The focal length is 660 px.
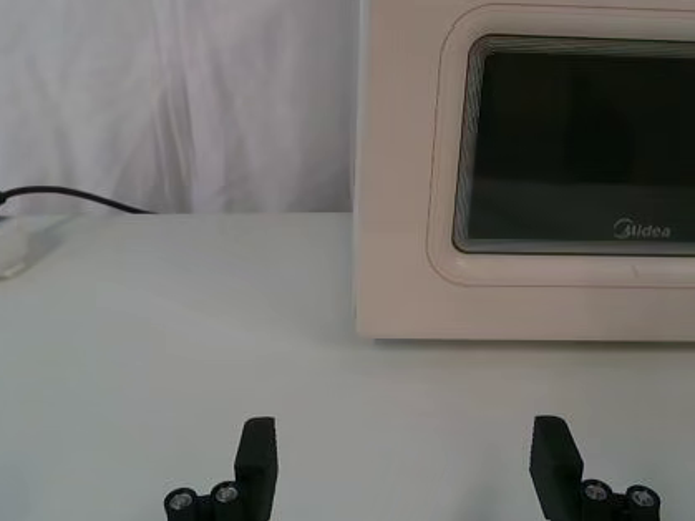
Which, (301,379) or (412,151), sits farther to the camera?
(301,379)

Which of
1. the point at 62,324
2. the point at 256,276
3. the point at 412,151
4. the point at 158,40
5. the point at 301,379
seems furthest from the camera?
the point at 158,40

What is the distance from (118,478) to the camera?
1.044 ft

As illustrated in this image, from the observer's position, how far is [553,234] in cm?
37.9

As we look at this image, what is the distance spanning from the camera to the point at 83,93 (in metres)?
0.636

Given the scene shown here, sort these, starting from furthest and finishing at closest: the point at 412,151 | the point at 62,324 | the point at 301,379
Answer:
1. the point at 62,324
2. the point at 301,379
3. the point at 412,151

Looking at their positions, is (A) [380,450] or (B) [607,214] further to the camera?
(B) [607,214]

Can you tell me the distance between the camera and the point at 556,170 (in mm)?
361

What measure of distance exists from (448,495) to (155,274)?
0.977 ft

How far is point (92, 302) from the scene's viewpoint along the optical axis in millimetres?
472

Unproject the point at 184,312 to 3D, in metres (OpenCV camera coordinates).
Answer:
(-0.112, 0.035, 0.461)

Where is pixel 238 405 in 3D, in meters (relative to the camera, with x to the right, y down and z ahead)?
(-0.059, 0.079, 0.367)

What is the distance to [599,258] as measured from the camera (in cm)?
38.3

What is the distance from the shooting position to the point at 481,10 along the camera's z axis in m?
0.315

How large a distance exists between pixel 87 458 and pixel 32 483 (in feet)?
0.083

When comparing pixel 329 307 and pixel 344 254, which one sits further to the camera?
pixel 344 254

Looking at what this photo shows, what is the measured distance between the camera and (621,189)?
36.8 cm

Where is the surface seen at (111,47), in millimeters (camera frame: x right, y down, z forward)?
(-224, -203, 618)

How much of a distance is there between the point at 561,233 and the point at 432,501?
169 mm

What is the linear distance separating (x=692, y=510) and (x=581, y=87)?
8.28 inches

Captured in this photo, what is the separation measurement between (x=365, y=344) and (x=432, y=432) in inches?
3.54

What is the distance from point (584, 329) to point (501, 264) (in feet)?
0.237

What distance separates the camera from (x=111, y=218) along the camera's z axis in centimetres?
62.0
